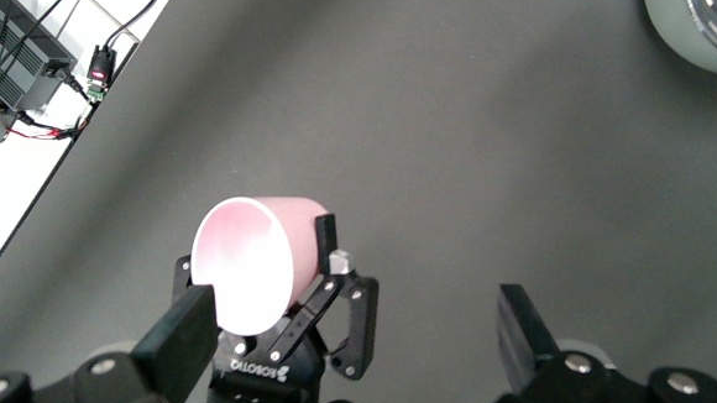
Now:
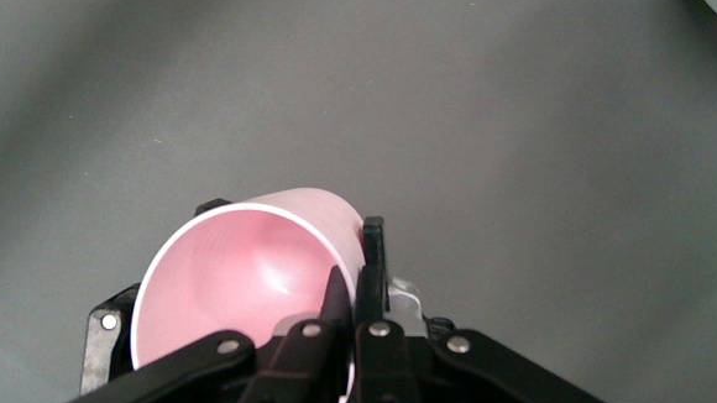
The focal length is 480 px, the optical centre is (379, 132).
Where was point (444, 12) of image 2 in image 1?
[450, 64]
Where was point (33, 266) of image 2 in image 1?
[146, 267]
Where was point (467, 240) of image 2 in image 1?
[480, 252]
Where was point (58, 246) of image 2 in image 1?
[164, 252]
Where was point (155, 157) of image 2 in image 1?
[233, 183]
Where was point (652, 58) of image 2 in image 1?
[631, 94]
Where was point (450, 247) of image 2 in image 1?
[466, 258]
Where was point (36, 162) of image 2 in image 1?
[150, 187]
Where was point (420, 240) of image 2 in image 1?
[440, 251]
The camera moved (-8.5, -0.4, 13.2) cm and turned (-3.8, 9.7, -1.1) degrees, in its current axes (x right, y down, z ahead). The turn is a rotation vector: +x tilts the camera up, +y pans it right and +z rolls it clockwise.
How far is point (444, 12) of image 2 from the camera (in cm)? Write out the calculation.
Match in image 1: (450, 64)
Lens distortion: small
Corrected for the turn = (450, 64) rotated by (3.8, -9.7, 1.1) degrees = (370, 33)
Parallax in x = 370 - 444 = -74 px
Pixels from centre = 370 - 379 = -9 px
Depth = (focal length × move right - pixels from centre × move ahead) / parallax = (480 × (-8.5) - (-9) × 13.2) / (-74) = (-4080 - (-118.8)) / (-74) = -3961.2 / (-74) = 53.5 cm
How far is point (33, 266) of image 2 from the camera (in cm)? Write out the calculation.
Match in image 1: (146, 267)
Lens distortion: small
Corrected for the turn = (146, 267) rotated by (3.8, -9.7, 1.1) degrees = (38, 240)
Parallax in y = 240 - 266 = -26 px
Pixels from centre = 240 - 132 = 108 px
Depth = (focal length × move down - pixels from centre × move ahead) / parallax = (480 × (-0.4) - 108 × 13.2) / (-26) = (-192 - 1425.6) / (-26) = -1617.6 / (-26) = 62.2 cm
